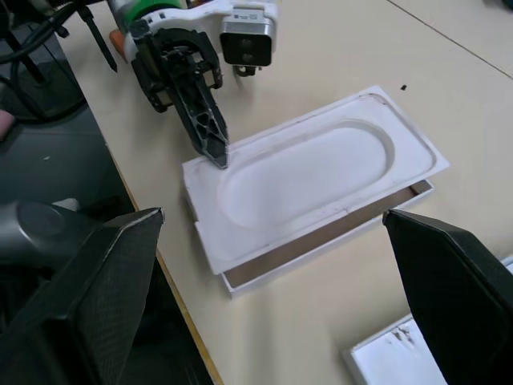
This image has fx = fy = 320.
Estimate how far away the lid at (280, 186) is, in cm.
23.5
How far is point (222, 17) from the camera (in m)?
0.233
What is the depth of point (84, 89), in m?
0.355
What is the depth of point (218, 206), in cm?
22.5
